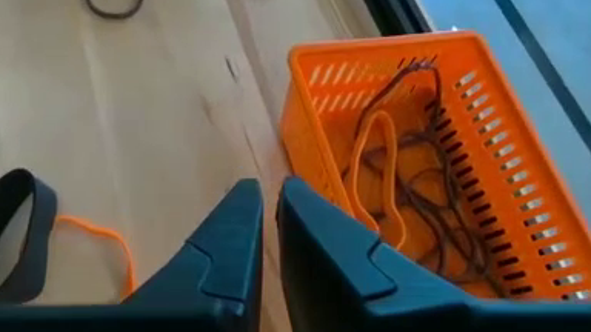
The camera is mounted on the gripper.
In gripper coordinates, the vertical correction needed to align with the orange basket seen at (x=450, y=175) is 2.8 in down.
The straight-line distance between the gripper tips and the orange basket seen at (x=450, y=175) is 7.7 in.
